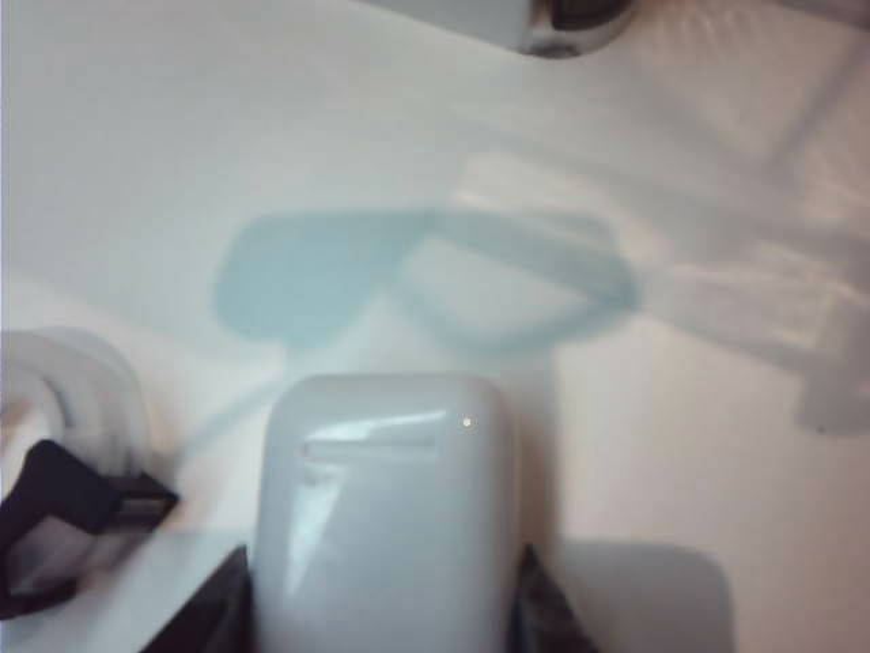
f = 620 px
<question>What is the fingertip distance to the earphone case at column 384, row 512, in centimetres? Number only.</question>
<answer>1.2</answer>
